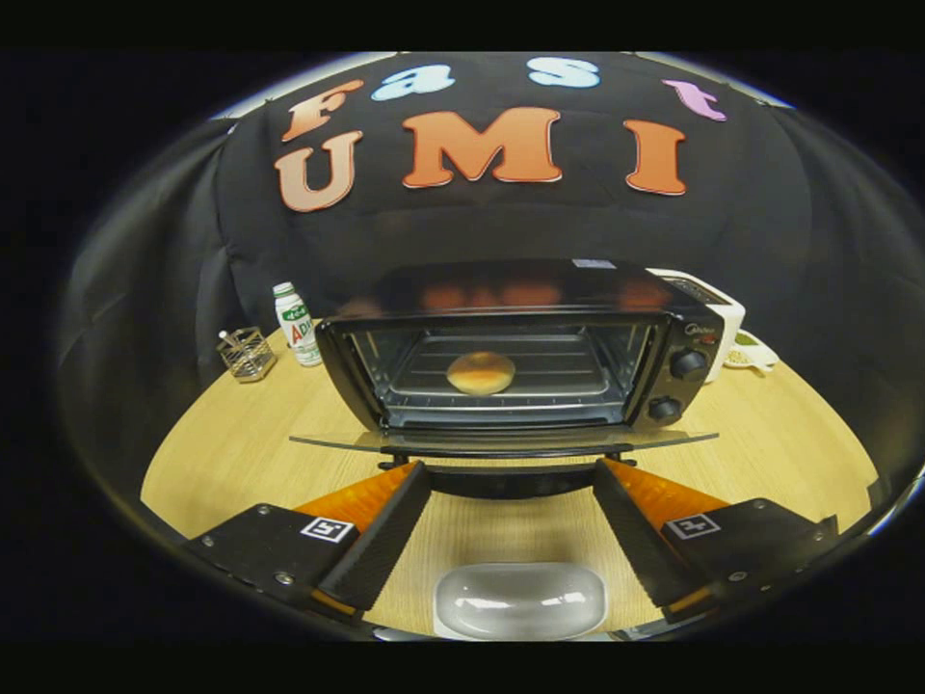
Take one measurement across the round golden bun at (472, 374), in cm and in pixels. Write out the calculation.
Actual span ≈ 7.6 cm
Endpoints: (447, 377), (514, 370)
Span in the image = √((514 − 447)² + (377 − 370)²) = 67 px
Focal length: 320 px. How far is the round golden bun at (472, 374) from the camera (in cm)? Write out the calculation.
Distance = focal length × actual span ÷ span in the image = 320 × 7.6 ÷ 67 = 36.3 cm
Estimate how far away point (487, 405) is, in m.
0.35
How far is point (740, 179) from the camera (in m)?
0.60
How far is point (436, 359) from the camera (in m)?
0.44
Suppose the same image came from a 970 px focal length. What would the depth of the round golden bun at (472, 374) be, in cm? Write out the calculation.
Distance = focal length × actual span ÷ span in the image = 970 × 7.6 ÷ 67 = 110.0 cm
